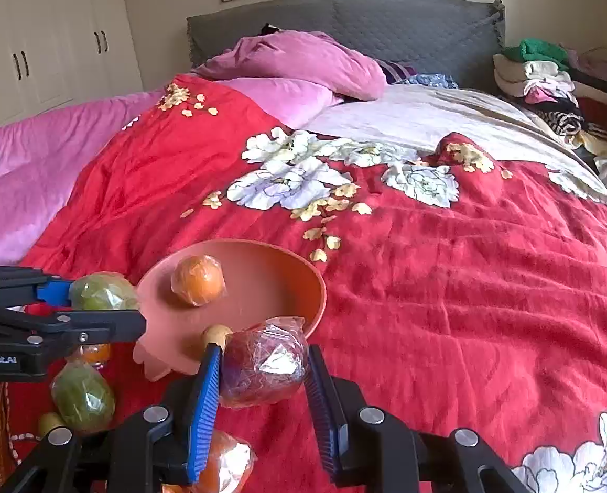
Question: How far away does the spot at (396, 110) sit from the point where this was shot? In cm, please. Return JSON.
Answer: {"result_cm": 88.1}

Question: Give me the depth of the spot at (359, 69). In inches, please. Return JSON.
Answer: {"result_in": 36.6}

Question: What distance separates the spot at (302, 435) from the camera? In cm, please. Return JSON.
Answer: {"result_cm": 15.2}

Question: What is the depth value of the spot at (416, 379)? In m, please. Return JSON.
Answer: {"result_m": 0.170}

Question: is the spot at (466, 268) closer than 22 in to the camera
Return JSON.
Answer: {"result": true}

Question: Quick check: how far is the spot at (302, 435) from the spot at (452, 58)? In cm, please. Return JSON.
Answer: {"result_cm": 205.8}

